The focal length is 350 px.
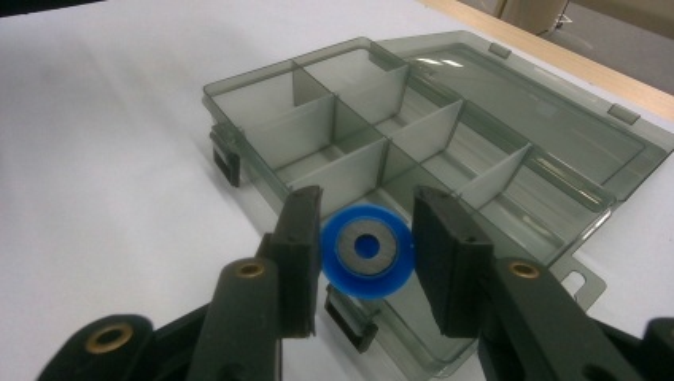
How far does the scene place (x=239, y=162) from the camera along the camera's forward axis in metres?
0.195

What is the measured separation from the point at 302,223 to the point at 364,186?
13.0 centimetres

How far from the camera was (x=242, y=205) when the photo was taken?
7.99 inches

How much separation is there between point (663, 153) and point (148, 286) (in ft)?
1.135

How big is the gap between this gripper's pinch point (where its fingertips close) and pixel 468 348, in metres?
0.060

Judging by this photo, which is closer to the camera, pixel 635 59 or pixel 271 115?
pixel 271 115

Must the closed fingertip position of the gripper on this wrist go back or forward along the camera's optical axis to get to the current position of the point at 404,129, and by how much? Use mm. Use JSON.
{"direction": "forward", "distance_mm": 79}

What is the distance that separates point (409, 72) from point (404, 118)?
3.6 centimetres

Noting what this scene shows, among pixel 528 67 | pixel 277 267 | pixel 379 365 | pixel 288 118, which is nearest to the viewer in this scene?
pixel 277 267

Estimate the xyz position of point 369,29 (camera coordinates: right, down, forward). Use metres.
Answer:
(0.034, -0.167, 0.357)

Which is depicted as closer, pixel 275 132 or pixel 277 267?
pixel 277 267

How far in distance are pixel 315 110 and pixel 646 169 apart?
234 millimetres

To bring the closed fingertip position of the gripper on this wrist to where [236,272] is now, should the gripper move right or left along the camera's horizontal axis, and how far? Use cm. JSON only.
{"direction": "left", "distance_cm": 2.7}

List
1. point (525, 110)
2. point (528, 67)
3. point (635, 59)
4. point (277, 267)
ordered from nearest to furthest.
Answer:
point (277, 267) → point (525, 110) → point (528, 67) → point (635, 59)

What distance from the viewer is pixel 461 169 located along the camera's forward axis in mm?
230

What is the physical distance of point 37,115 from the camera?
0.797ft

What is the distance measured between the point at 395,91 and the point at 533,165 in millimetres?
103

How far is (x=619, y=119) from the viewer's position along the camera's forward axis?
0.267 metres

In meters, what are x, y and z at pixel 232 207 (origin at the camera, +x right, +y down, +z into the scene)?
(-0.060, 0.010, 0.202)

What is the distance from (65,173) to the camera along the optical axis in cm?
21.1

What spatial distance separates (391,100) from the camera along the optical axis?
0.250m

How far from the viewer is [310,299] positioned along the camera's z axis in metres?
0.072

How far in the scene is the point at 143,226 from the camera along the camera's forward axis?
190 millimetres

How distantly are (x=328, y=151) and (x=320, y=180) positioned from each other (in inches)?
2.61

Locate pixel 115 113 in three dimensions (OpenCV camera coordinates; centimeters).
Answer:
(-16.1, -5.6, 24.9)

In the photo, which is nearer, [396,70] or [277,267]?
[277,267]

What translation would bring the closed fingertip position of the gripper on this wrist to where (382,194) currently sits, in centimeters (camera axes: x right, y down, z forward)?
(1.9, -0.4, 9.9)
